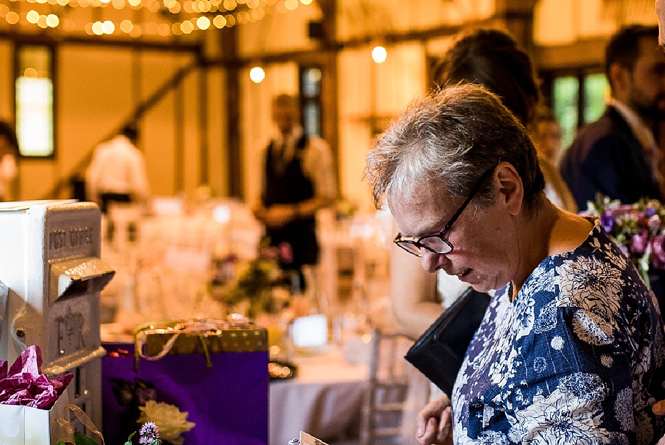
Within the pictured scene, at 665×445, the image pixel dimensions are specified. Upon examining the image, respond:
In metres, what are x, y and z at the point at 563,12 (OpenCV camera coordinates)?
(2.21, -2.03, 9.34)

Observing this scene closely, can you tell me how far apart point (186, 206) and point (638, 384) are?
10.4 meters

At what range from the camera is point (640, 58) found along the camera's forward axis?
3.18m

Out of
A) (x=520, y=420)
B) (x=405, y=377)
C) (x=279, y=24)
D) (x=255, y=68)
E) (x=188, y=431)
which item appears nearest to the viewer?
(x=520, y=420)

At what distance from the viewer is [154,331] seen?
1859mm

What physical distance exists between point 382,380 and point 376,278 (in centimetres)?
382

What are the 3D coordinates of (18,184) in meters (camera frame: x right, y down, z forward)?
(-4.50, -0.55, 15.00)

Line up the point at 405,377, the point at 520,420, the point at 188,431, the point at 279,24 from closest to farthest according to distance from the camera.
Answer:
the point at 520,420
the point at 188,431
the point at 405,377
the point at 279,24

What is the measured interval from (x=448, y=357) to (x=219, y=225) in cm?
749

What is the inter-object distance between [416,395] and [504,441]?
1396 millimetres

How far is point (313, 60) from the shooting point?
544 inches

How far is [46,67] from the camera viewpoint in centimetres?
1501

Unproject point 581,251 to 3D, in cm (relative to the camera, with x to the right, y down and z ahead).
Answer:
(37, 4, 144)

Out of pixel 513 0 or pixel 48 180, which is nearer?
pixel 513 0

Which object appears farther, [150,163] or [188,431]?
[150,163]

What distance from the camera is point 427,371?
188 cm

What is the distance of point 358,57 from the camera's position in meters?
12.8

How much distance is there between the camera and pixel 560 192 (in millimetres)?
2450

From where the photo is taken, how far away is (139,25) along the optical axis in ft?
50.9

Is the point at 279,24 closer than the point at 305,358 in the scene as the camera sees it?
No

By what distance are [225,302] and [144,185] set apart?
750cm

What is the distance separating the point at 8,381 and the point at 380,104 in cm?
1110

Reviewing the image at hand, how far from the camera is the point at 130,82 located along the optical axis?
51.3 feet
